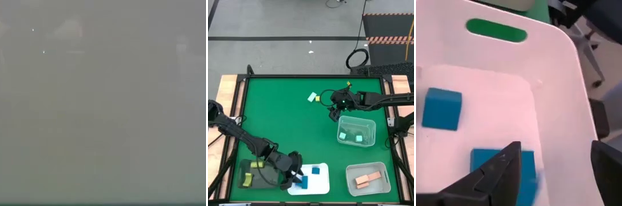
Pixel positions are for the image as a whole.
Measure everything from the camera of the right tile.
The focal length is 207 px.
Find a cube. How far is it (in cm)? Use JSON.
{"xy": [441, 109], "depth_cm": 17.3}
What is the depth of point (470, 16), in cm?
16.5
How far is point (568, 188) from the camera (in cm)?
19.0
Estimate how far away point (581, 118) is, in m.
0.18
